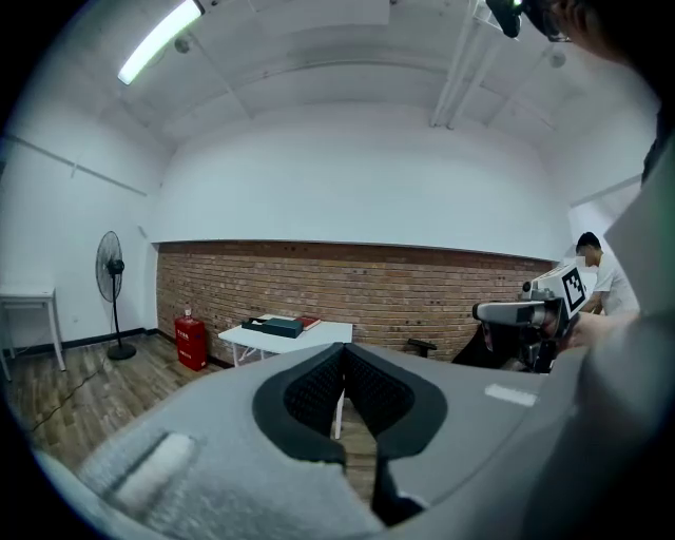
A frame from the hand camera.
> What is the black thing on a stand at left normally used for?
Blowing air to cool people
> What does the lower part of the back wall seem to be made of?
It seems to be made of brown bricks, or a covering made to look like them.
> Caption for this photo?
Fisheye gripper view of a white-walled room
> Distance between the box at (276, 328) and the spot at (233, 231) please
Report lengths in centimetres. Round it. Don't use digits.
one hundred three centimetres
> I need to know: is the spot at (226, 180) nearer the camera than the spot at (473, 182) is? (Y/N)
N
> Let me know the depth of the box at (276, 328). Report lengths in centimetres. Round it. Don't use digits.
ninety-five centimetres
